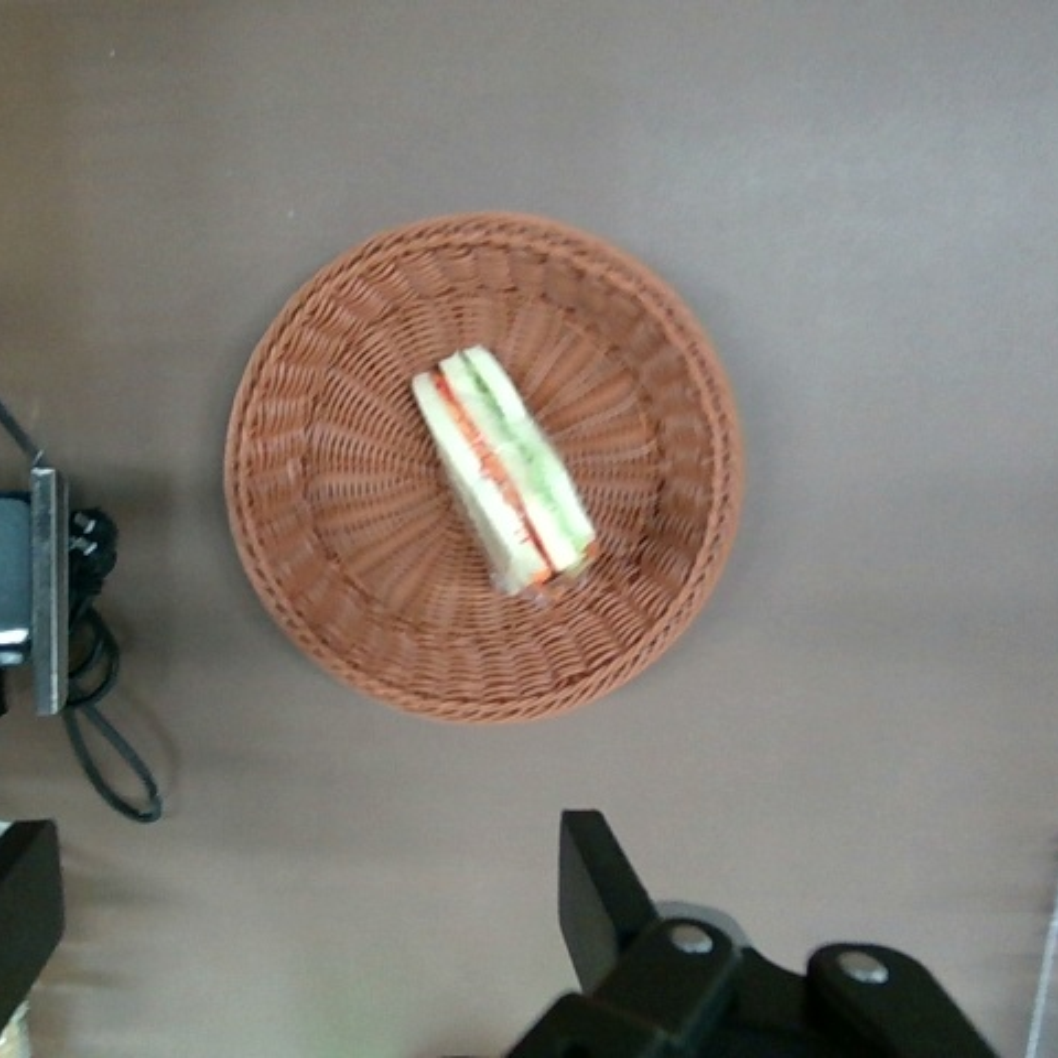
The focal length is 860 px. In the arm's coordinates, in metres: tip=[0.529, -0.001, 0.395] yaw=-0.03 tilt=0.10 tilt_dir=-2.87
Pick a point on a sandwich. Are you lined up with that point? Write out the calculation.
Sandwich: at (508, 466)
Going straight down, the gripper lands at: (459, 509)
Error right in the picture ≈ 0.029 m
Error up in the picture ≈ 0.034 m
Picture right, in the arm's axes = (cos(yaw), sin(yaw)) = (cos(-0.03), sin(-0.03)) = (1.000, -0.030)
Picture up, in the arm's axes = (-sin(yaw), cos(yaw)) = (0.030, 1.000)
Move = error right × picture right + error up × picture up = 0.029 × (1.000, -0.030) + 0.034 × (0.030, 1.000) = (0.030, 0.033) m
New position = tip + move = (0.529, -0.001) + (0.030, 0.033) = (0.559, 0.032) m
Length of the move = √(0.030² + 0.033²) = 0.045 m
Lined up (within 0.02 m)? 0.045 ≥ 0.02, so no
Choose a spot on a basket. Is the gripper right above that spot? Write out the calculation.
Basket: at (331, 508)
Going straight down, the gripper lands at: (459, 509)
Error right in the picture ≈ -0.081 m
Error up in the picture ≈ -0.001 m
Picture right, in the arm's axes = (cos(yaw), sin(yaw)) = (cos(-0.03), sin(-0.03)) = (1.000, -0.030)
Picture up, in the arm's axes = (-sin(yaw), cos(yaw)) = (0.030, 1.000)
Move = error right × picture right + error up × picture up = -0.081 × (1.000, -0.030) + (-0.001) × (0.030, 1.000) = (-0.081, 0.001) m
New position = tip + move = (0.529, -0.001) + (-0.081, 0.001) = (0.448, 0.000) m
Length of the move = √((-0.081)² + 0.001²) = 0.081 m
Lined up (within 0.02 m)? 0.081 ≥ 0.02, so no
